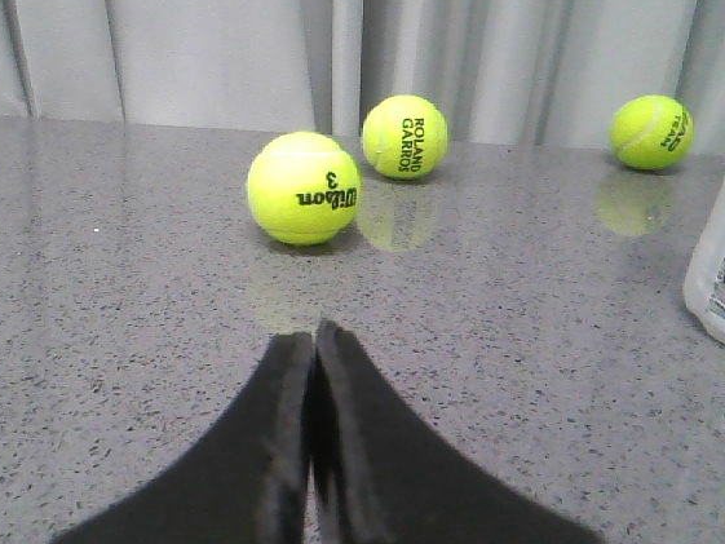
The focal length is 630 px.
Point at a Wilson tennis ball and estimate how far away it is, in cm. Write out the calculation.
Pixel: (304, 178)
Edge pixels: (262, 229), (342, 149)
Apparent span = √((342 − 262)² + (229 − 149)²) = 113 px
True span ≈ 6.5 cm
Distance = focal length × true span ÷ apparent span = 630 × 6.5 ÷ 113 = 36.2 cm
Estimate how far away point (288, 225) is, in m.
0.360
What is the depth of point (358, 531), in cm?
6.4
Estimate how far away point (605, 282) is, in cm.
35.9
